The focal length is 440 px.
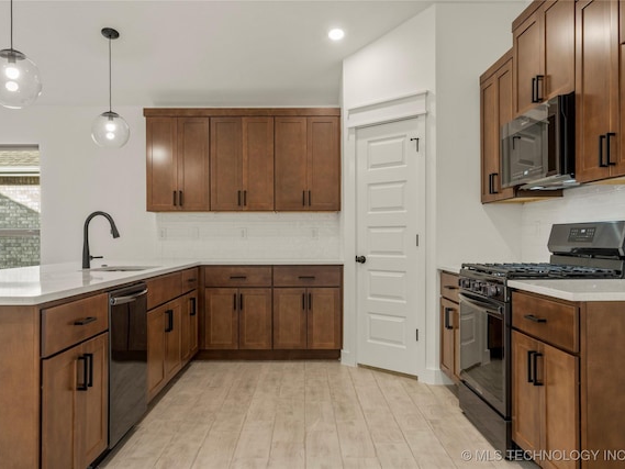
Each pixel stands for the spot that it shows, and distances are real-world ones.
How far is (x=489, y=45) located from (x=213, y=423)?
11.0 feet

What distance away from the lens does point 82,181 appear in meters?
5.01

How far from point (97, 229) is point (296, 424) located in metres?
3.50

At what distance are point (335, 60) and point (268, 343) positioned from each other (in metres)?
2.73

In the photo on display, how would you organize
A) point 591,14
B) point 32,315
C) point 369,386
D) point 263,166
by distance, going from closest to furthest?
point 32,315, point 591,14, point 369,386, point 263,166

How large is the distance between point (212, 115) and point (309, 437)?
3322 millimetres

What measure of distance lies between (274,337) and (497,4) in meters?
3.35

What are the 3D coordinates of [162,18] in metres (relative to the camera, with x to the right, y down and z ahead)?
(-1.22, -1.75, 3.59)

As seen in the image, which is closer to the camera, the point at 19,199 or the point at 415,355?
the point at 415,355

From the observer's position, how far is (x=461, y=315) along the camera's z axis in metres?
2.84

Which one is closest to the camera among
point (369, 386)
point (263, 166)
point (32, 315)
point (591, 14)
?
point (32, 315)

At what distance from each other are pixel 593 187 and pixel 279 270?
2565 millimetres

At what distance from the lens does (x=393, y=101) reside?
12.1 feet

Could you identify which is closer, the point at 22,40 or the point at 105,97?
the point at 22,40

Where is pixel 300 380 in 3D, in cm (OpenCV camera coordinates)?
(-10, 116, 354)

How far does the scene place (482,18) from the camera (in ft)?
11.3

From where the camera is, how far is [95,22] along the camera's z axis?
3.61 m

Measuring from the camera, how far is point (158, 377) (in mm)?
2986

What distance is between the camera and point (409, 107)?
358 cm

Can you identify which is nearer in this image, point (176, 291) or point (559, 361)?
point (559, 361)

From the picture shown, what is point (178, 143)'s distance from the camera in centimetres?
460

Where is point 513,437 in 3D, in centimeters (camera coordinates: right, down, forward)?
(98, 100, 218)

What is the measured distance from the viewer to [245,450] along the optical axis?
7.65 ft
